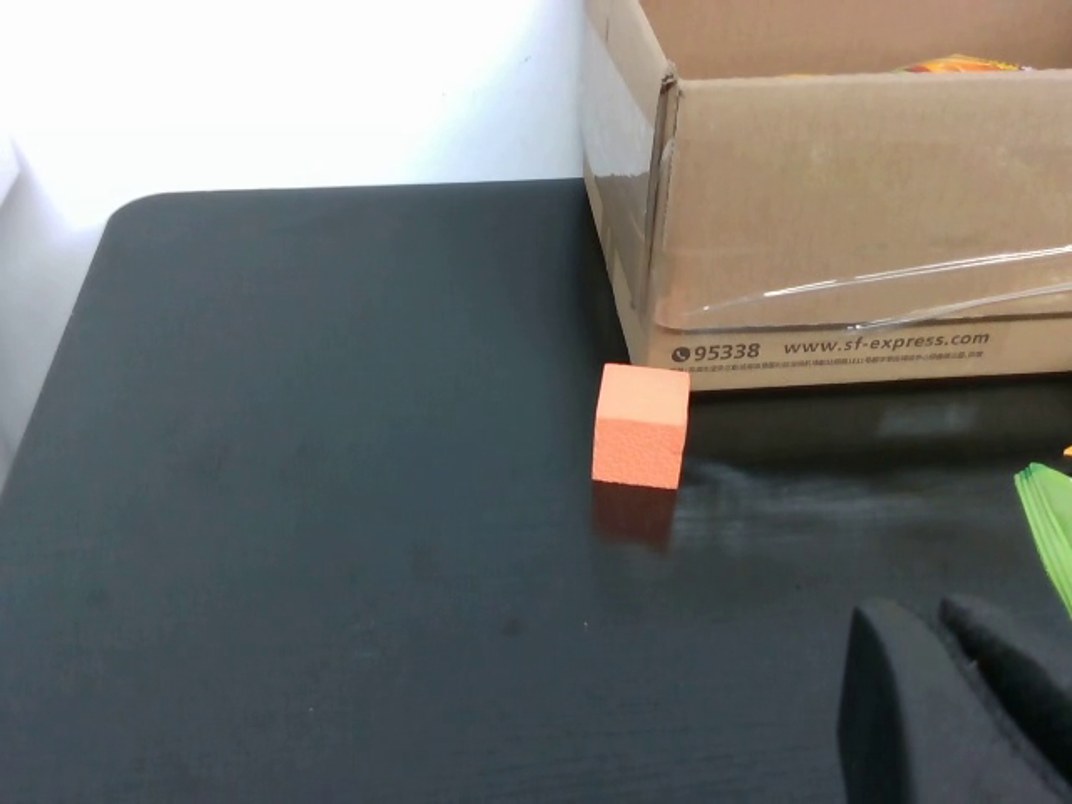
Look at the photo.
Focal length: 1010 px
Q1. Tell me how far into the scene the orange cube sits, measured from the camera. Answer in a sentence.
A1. Relative to the camera, the orange cube sits at a depth of 41.4 centimeters.

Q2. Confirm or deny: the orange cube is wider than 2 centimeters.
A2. yes

